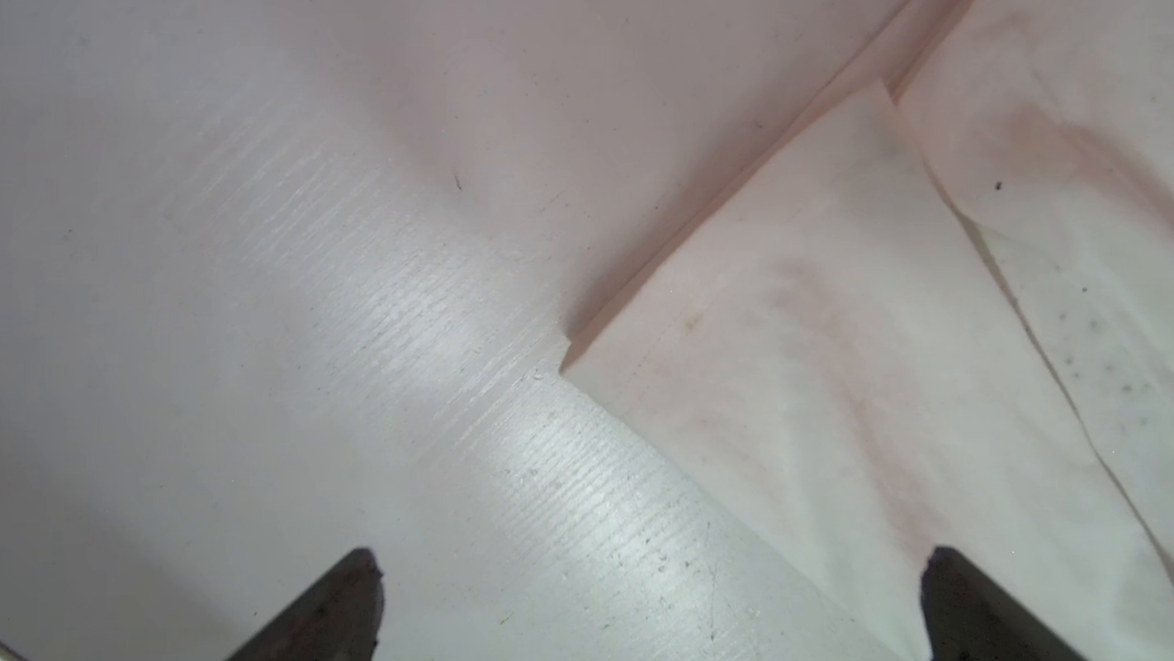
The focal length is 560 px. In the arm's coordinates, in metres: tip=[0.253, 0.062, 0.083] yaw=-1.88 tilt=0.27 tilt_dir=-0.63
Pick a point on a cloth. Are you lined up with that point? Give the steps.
Cloth: at (1056, 297)
Going straight down, the gripper lands at: (624, 392)
Error right in the image ~ 0.133 m
Error up in the image ~ 0.026 m
Image right, in the arm's axes = (cos(yaw), sin(yaw)) = (cos(-1.88), sin(-1.88)) = (-0.304, -0.953)
Image up, in the arm's axes = (-sin(yaw), cos(yaw)) = (0.953, -0.304)
Move = error right * image right + error up * image up = 0.133 * (-0.304, -0.953) + 0.026 * (0.953, -0.304) = (-0.016, -0.135) m
New position = tip + move = (0.253, 0.062) + (-0.016, -0.135) = (0.237, -0.073) m
Length of the move = sqrt((-0.016)**2 + (-0.135)**2) = 0.136 m
Lined up (within 0.02 m)? 0.136 >= 0.02, so no
